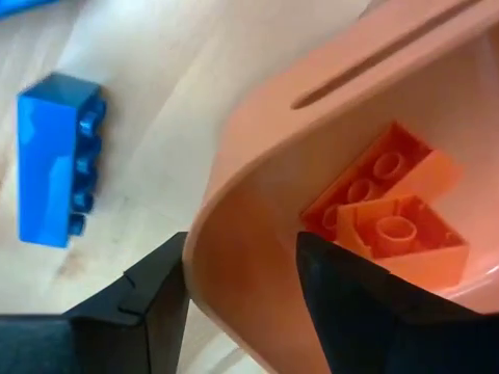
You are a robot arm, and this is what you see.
The planar move that aligns the end effector with the blue block at (61, 104) is 61 millimeters to the left and 44 millimeters up.
Along the tool axis, the blue block at (61, 104) sits beyond the tool tip by 19 millimeters.
